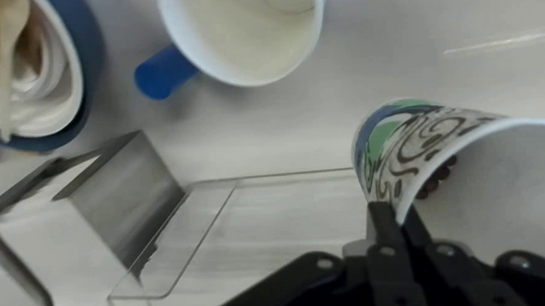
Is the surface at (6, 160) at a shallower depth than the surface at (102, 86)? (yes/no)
No.
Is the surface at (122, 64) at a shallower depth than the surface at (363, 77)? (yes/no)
No.
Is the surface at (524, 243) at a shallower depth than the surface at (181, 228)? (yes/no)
Yes.
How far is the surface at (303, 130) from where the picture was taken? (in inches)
15.5 in.
